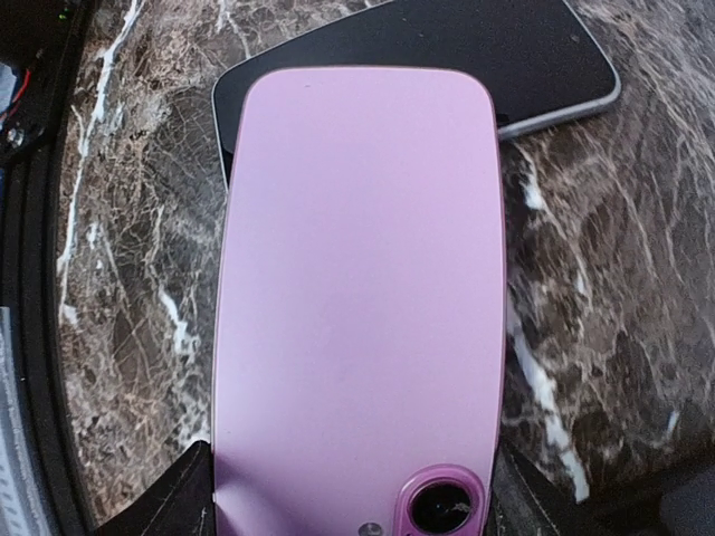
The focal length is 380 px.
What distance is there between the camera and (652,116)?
10.4cm

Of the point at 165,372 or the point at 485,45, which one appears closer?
the point at 485,45

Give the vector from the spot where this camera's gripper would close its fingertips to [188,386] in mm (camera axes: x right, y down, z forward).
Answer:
(-61, -7, 40)

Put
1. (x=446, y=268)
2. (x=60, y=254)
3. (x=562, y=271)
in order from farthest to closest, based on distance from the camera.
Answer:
(x=60, y=254) → (x=562, y=271) → (x=446, y=268)

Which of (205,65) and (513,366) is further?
(205,65)

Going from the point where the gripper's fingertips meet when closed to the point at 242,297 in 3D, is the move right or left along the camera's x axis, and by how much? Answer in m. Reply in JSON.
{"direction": "left", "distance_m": 0.026}

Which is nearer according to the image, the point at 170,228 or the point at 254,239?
the point at 254,239

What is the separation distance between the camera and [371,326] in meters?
0.087

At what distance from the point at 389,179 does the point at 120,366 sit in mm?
137

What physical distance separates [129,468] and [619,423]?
196 mm

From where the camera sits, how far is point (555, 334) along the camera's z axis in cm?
10.6

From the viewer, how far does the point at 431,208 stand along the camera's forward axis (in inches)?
3.56

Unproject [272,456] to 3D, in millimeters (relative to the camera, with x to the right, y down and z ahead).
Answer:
(-18, 45, 83)

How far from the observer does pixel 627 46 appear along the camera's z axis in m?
0.108

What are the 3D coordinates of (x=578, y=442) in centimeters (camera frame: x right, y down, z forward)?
(7.5, 5.6, 10.0)

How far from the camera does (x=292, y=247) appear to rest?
9.2 centimetres

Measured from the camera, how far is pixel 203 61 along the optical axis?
15.2 centimetres

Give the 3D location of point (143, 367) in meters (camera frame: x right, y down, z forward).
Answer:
(-0.084, 0.041, 0.140)

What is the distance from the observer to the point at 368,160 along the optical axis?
0.094m

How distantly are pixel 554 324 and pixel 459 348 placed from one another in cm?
4.5

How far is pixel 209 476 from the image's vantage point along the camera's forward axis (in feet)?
0.278

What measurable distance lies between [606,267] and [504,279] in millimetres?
49

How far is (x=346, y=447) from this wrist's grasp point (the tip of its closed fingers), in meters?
0.015

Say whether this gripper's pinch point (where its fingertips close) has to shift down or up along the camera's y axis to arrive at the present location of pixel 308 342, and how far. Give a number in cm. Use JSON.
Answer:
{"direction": "up", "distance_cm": 3.5}

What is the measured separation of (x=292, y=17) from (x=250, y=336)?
5.48 inches

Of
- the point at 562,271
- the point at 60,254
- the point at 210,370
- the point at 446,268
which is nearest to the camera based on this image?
the point at 446,268

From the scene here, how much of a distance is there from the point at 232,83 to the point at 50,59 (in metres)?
0.177
